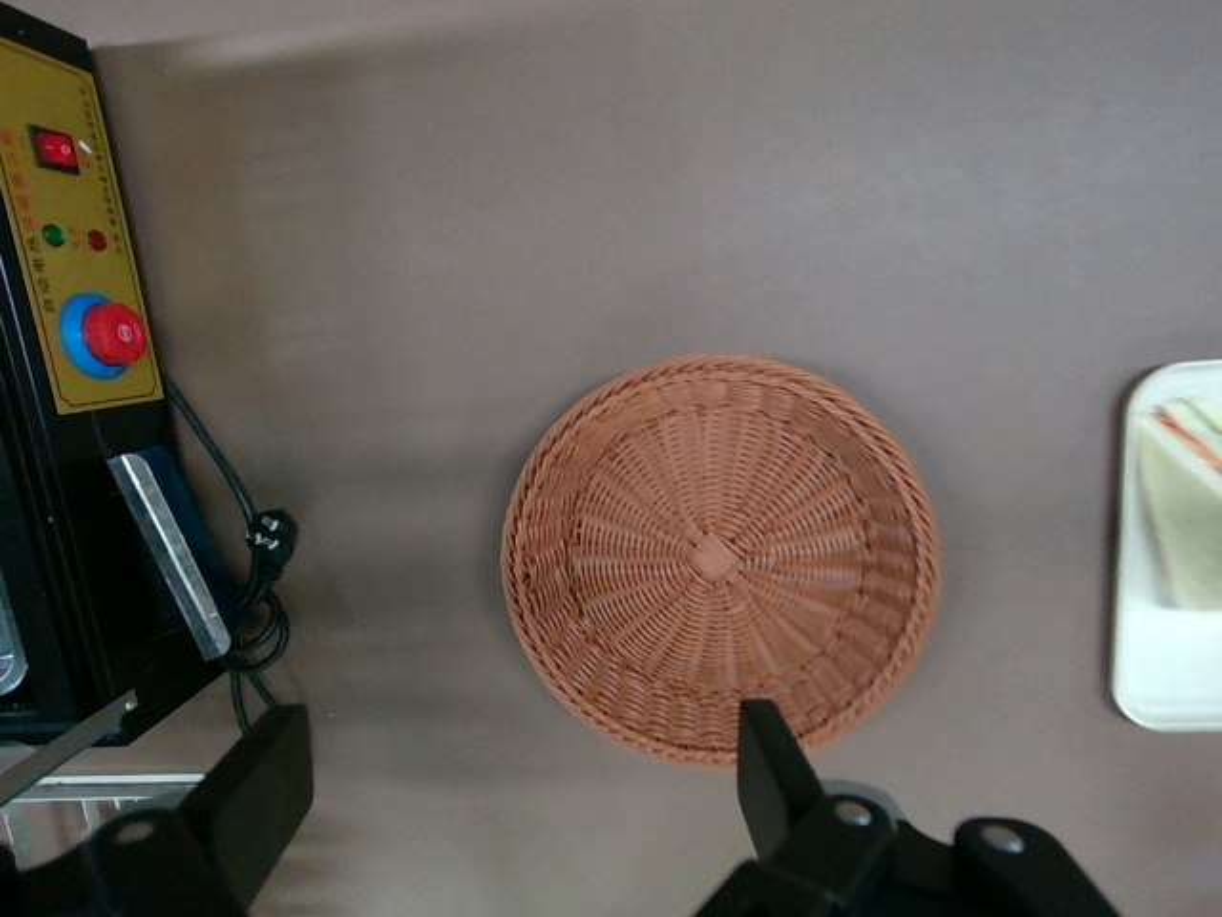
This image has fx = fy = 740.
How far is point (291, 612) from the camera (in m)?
0.608
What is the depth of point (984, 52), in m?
0.467
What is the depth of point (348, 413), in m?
0.566
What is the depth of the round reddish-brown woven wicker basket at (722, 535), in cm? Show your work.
True size ≈ 28.9 cm
Opposite edges: (509, 601), (932, 516)
Size in pixels = √((932 - 509)² + (601 - 516)²) = 431 px
Depth = focal length × true size / size in pixels = 740 × 28.9 / 431 = 49.6 cm
